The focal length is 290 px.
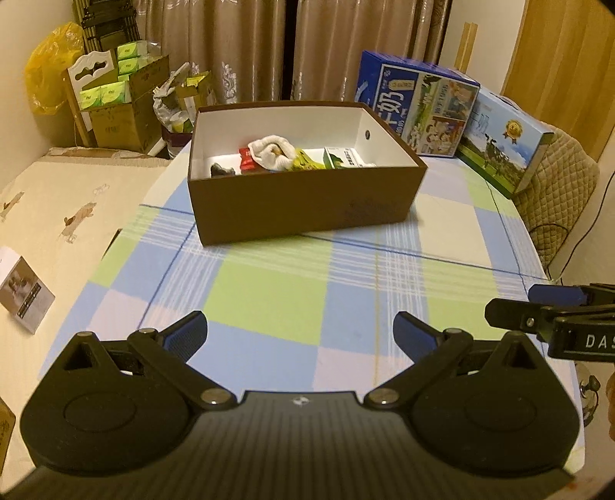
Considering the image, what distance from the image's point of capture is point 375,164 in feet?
1.806

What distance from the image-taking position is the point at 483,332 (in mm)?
343

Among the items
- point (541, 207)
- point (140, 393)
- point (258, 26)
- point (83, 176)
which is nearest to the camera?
point (140, 393)

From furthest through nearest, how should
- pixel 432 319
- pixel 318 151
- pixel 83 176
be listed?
pixel 83 176, pixel 318 151, pixel 432 319

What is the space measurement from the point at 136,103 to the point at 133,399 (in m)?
1.286

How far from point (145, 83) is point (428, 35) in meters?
1.375

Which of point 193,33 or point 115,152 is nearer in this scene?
point 115,152

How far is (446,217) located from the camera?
1.657 ft

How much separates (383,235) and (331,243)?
0.091 metres

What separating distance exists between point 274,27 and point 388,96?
1.151 meters

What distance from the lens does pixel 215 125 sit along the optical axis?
0.509 metres

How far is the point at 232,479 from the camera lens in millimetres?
36

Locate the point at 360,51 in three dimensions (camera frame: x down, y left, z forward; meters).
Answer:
(-1.052, -0.324, 1.287)

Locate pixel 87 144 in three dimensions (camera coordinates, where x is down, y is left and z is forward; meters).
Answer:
(-0.496, 1.063, 1.068)

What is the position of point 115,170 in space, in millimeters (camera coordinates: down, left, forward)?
(-302, 765, 978)

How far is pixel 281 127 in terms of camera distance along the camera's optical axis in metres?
0.549

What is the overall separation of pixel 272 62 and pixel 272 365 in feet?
5.167

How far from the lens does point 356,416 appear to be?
0.174 feet

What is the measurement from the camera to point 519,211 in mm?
723

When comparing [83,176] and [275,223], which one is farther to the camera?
[83,176]

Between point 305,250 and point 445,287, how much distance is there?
225 millimetres

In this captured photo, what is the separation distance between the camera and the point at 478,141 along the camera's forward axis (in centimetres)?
60.1

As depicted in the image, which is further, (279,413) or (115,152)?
(115,152)
